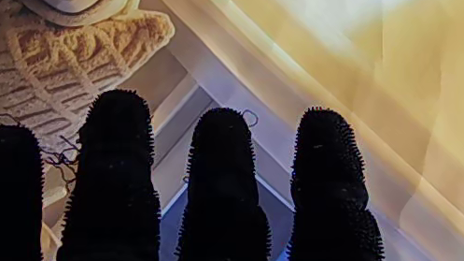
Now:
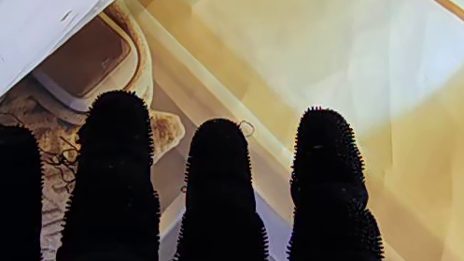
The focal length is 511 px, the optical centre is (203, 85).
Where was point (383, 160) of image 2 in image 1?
[373, 55]
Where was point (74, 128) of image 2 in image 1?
[62, 29]
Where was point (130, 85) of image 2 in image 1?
out of view
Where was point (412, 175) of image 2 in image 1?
[401, 68]
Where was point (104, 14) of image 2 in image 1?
out of view
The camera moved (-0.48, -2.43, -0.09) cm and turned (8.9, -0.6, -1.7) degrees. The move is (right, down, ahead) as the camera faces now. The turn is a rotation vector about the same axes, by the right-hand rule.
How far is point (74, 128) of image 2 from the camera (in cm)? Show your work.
Match in image 1: (62, 29)
Lens distortion: small
Corrected for the turn = (62, 29) rotated by (-8.9, 0.6, 1.7) degrees = (69, 105)
Parallax in y = 105 - 128 = -23 px
Pixels from centre = 105 - 85 = 20 px
Depth = (focal length * move down - pixels from centre * move ahead) / parallax = (511 * (-2.43) - 20 * (-0.09)) / (-23) = (-1241.73 - (-1.8)) / (-23) = -1239.93 / (-23) = 53.9 cm
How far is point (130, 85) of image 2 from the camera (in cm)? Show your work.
Match in image 1: out of view, so can't triangulate
Depth by eye: about 55.5 cm
